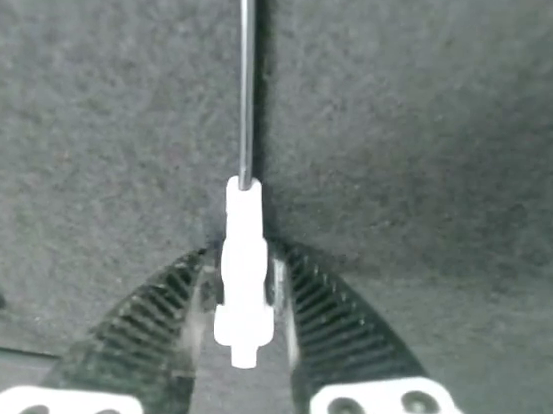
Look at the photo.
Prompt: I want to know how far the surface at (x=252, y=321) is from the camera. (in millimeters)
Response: 118

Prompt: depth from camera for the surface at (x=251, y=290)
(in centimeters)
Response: 11.3

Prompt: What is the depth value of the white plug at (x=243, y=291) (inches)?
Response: 4.5

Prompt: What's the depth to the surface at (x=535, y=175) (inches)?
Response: 3.7

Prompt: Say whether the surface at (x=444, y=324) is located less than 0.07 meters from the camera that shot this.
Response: No

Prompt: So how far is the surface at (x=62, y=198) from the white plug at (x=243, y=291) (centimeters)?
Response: 5.2

